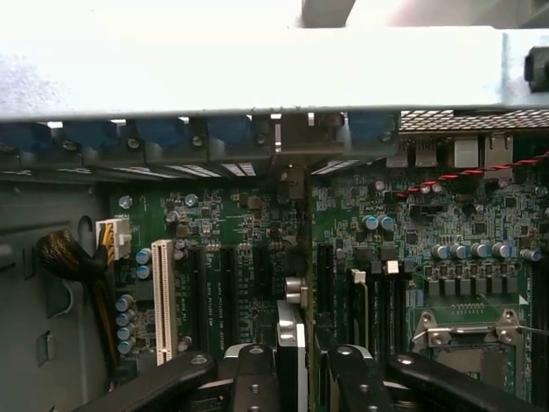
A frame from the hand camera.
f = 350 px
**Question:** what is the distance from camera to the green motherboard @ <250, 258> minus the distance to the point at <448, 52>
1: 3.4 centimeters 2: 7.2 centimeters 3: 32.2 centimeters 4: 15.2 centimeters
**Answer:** 4

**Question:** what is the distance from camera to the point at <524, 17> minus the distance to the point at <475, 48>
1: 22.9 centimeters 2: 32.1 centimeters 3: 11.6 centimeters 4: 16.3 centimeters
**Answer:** 4

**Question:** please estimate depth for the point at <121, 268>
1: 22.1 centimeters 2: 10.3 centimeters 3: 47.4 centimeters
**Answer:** 1

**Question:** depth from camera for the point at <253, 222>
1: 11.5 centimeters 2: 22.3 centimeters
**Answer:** 2

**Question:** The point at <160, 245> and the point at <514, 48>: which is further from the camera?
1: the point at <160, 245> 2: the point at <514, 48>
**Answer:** 1

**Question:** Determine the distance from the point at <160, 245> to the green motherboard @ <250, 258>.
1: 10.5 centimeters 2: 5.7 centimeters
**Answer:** 2

